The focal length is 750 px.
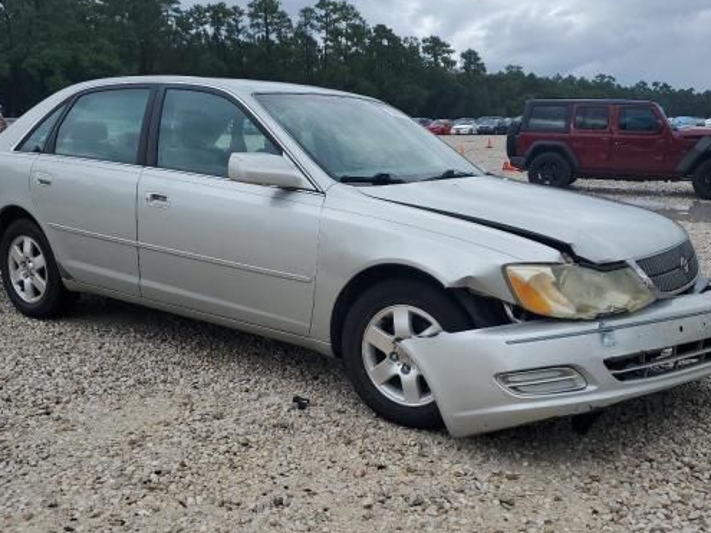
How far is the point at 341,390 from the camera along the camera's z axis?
387 cm

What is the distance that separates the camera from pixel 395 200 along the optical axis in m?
3.47

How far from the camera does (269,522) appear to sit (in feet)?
8.76

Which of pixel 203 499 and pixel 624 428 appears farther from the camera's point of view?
pixel 624 428

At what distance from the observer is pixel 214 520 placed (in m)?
2.67

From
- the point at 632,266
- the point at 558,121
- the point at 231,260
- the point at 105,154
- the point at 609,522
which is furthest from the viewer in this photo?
the point at 558,121

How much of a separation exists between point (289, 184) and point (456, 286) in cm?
102

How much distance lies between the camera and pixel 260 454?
10.4 feet

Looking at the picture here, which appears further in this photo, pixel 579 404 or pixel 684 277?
pixel 684 277

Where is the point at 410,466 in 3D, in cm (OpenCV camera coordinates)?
(22, 81, 305)

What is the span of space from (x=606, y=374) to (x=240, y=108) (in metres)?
2.31

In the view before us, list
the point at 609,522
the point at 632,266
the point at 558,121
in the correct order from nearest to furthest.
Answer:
the point at 609,522, the point at 632,266, the point at 558,121

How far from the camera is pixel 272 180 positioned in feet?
11.8

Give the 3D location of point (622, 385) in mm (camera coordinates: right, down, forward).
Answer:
(1045, 467, 2952)

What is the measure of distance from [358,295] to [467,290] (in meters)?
0.57

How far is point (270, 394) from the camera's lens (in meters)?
3.80

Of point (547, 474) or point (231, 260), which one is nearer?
point (547, 474)

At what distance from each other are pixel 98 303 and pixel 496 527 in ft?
12.3

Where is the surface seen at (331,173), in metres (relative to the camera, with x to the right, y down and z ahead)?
(-0.12, -0.46, 3.70)

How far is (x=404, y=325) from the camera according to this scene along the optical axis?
3.25 metres

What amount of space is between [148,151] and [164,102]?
303 millimetres

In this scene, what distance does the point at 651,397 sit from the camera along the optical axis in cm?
372

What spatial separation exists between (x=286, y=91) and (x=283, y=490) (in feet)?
7.71
